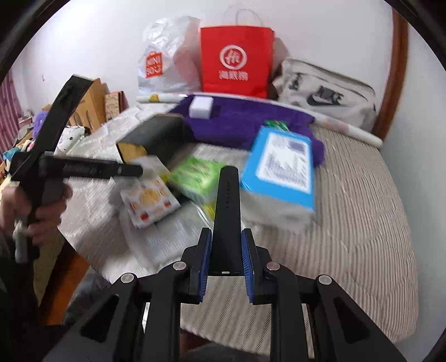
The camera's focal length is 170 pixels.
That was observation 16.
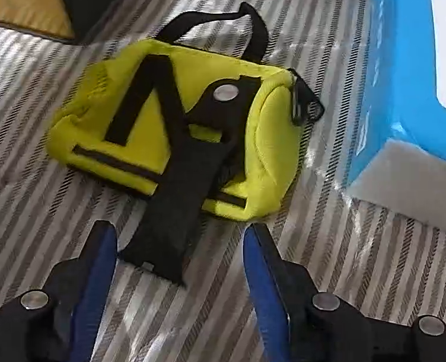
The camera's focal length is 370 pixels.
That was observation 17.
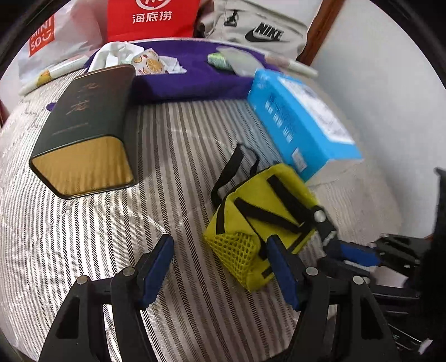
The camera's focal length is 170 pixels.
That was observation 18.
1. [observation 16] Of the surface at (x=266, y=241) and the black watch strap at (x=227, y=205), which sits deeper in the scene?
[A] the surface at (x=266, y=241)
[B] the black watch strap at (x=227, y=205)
[A] the surface at (x=266, y=241)
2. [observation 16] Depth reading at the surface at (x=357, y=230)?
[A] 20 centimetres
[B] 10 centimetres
[A] 20 centimetres
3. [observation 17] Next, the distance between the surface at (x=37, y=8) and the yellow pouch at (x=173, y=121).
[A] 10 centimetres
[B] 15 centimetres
[A] 10 centimetres
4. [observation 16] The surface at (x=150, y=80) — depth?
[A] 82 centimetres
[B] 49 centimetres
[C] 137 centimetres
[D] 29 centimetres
[B] 49 centimetres
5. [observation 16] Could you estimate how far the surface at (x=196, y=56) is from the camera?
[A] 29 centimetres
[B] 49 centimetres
[B] 49 centimetres
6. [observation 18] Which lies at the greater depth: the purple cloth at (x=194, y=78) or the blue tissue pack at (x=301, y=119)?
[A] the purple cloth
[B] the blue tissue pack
[A] the purple cloth
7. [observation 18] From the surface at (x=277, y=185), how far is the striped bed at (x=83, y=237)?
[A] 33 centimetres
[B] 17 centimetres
[B] 17 centimetres
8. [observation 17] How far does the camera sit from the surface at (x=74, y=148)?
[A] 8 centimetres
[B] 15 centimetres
[B] 15 centimetres
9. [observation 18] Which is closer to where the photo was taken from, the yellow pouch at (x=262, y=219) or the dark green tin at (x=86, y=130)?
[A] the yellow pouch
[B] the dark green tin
[B] the dark green tin
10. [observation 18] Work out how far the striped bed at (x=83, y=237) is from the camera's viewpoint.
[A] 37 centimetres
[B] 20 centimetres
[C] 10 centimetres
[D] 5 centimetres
[C] 10 centimetres
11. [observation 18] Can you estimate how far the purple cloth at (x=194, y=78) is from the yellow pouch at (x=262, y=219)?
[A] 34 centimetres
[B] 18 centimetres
[B] 18 centimetres
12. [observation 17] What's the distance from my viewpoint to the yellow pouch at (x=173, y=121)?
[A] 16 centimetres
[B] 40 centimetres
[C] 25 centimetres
[A] 16 centimetres
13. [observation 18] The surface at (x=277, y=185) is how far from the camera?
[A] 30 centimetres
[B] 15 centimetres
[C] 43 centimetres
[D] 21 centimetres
[B] 15 centimetres
